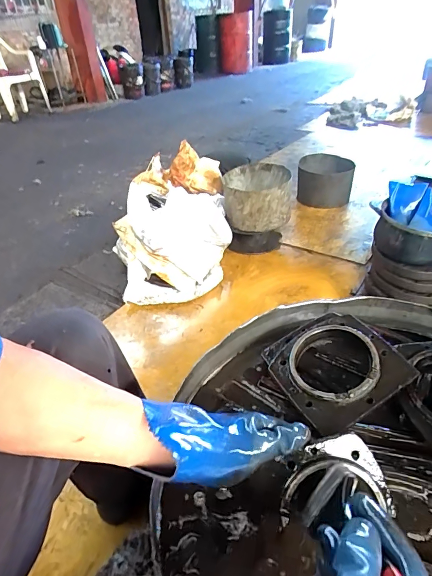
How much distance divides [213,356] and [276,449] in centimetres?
19.3

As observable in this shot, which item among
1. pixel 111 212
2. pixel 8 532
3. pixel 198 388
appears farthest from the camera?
pixel 111 212

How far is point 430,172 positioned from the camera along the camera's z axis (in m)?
2.14

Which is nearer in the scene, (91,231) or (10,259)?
(10,259)

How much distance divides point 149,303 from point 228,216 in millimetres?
516

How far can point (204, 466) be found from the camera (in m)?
0.37

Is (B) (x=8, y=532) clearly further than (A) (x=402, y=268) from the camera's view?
No

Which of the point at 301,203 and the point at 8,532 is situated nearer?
the point at 8,532

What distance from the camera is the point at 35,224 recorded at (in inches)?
77.83

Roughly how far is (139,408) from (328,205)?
5.680ft

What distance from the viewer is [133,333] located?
125.2 cm

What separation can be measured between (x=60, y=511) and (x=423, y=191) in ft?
4.23

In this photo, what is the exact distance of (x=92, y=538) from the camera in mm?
746

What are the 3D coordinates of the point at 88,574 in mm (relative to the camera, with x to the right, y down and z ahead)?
(-245, 549, 706)

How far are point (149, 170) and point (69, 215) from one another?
747 mm

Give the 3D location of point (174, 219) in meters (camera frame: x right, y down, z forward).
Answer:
(-0.164, -0.275, 1.478)

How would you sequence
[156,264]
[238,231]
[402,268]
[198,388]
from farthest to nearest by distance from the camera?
[238,231], [156,264], [402,268], [198,388]

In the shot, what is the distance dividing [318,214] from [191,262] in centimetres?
75.1

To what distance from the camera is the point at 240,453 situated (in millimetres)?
395

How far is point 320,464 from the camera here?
0.42 meters

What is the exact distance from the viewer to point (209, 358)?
570 mm

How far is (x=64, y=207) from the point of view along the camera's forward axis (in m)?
2.14

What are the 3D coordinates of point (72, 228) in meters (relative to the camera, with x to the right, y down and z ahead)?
(-0.761, -0.317, 1.950)
